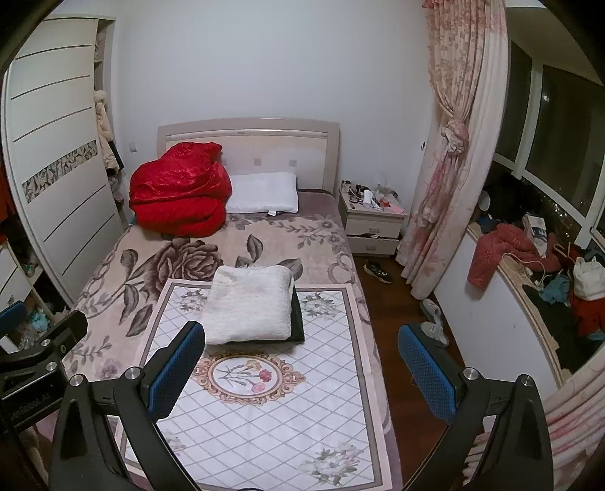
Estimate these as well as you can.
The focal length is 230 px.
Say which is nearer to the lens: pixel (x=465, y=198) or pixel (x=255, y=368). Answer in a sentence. Pixel (x=465, y=198) and pixel (x=255, y=368) differ in depth, and the closer of them is pixel (x=255, y=368).
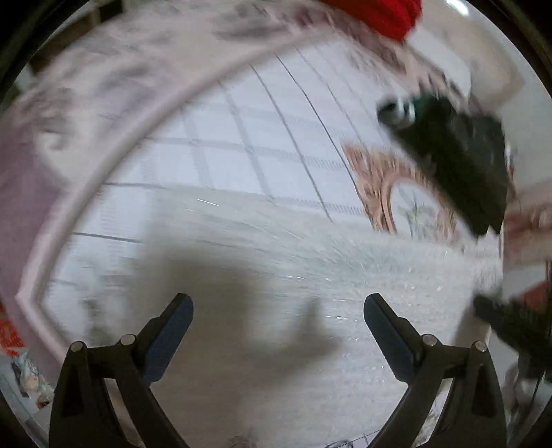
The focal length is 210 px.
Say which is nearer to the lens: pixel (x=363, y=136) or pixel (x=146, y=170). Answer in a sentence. Pixel (x=363, y=136) and pixel (x=146, y=170) differ in depth, and the closer of them is pixel (x=146, y=170).
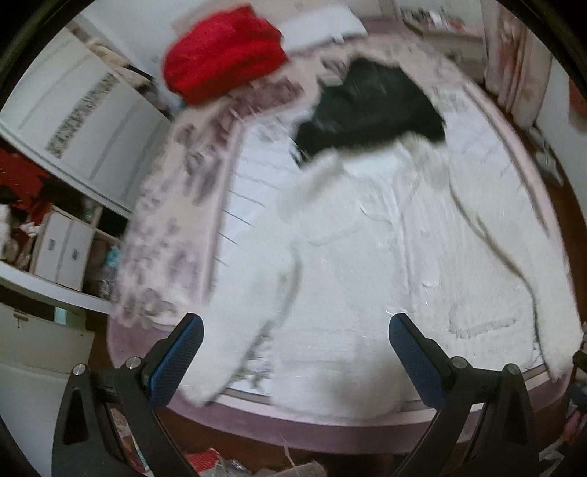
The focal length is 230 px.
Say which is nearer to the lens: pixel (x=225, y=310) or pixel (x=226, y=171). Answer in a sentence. Pixel (x=225, y=310) and pixel (x=226, y=171) differ in depth, and the closer of them is pixel (x=225, y=310).
